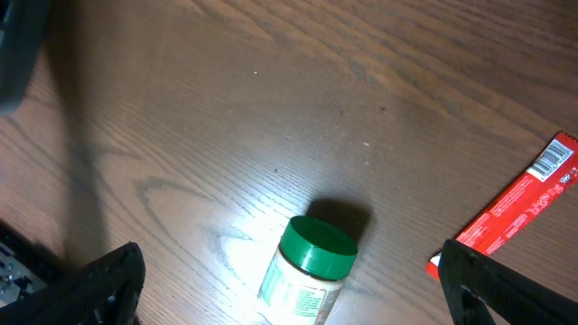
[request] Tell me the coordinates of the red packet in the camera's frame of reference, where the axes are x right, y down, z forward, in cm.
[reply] (21.0, 1.1, 23.0)
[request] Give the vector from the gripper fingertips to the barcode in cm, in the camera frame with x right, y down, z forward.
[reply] (21.4, -4.0, 13.6)
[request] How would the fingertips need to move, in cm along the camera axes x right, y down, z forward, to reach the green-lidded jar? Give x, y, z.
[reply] (2.2, 4.1, 13.7)
